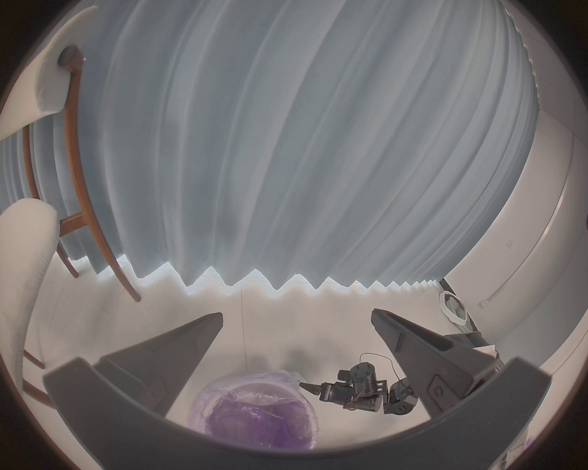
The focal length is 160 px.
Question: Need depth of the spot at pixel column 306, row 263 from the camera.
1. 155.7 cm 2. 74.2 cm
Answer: 2.

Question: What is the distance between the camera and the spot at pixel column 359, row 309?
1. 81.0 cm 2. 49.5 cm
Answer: 1.

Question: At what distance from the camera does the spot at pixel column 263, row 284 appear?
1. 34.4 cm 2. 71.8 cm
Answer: 2.

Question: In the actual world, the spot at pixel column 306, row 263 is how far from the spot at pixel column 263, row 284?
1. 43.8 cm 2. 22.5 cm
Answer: 2.

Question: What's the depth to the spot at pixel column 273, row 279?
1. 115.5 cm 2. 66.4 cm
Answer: 2.

